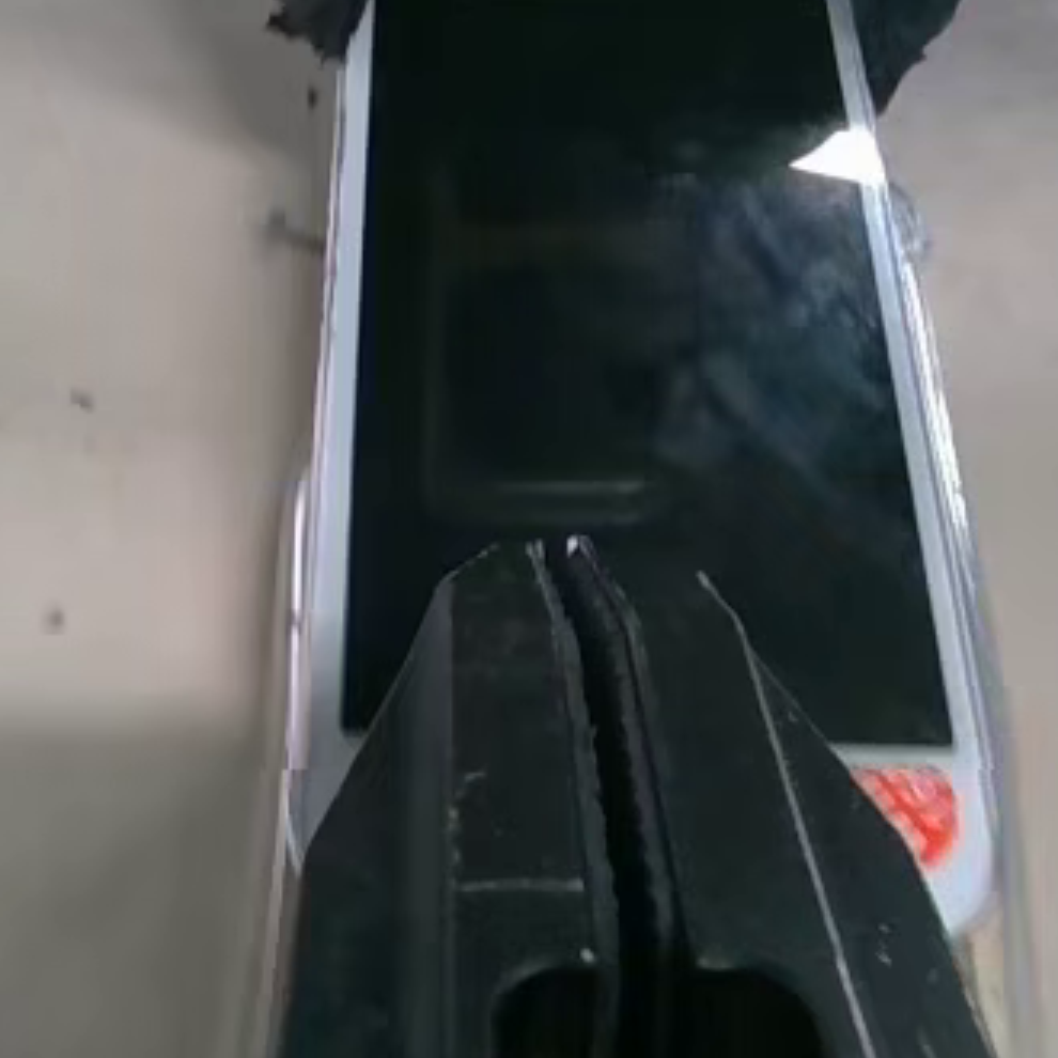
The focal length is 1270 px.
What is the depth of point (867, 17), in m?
0.133
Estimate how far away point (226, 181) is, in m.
0.138
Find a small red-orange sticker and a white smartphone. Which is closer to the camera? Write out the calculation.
Small red-orange sticker: pixel (921, 803), depth ~ 9.6 cm
White smartphone: pixel (626, 315), depth ~ 11.9 cm
Comparison: 9.6 < 11.9
Closer to the camera: small red-orange sticker
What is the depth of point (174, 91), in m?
0.144
